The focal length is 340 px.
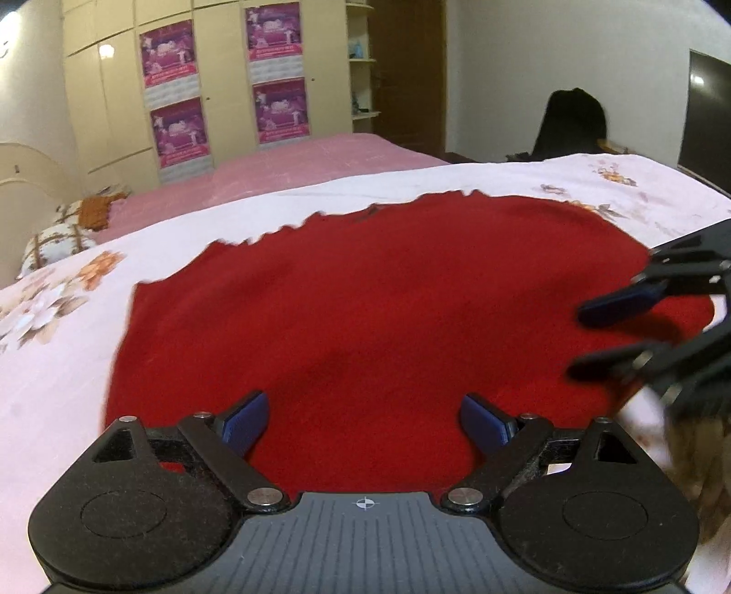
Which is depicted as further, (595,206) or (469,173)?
(469,173)

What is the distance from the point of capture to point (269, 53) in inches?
68.79

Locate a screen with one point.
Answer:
[703, 119]

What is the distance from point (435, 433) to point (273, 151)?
75.10 inches

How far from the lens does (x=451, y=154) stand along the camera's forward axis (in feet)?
10.84

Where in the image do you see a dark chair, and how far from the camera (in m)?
(570, 123), 1.734 m

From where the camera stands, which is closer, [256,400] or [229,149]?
[256,400]

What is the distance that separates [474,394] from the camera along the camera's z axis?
13.5 cm

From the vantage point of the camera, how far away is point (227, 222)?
13.31 inches

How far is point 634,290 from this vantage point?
14.8cm

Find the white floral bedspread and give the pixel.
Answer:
[59, 347]

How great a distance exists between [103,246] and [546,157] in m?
2.58

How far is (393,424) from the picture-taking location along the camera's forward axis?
0.14m

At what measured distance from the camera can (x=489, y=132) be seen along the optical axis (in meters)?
2.71

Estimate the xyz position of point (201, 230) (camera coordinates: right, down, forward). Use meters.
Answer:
(-0.178, -0.095, 0.329)

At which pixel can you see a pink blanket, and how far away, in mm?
[283, 169], 1302 mm

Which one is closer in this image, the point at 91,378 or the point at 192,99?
the point at 91,378

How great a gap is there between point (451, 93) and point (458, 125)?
0.35 metres

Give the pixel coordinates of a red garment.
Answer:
[388,315]

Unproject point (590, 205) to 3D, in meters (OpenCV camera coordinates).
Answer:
(0.292, -0.148, 0.361)

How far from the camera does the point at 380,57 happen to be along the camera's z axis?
240.8cm

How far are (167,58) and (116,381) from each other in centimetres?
247.7
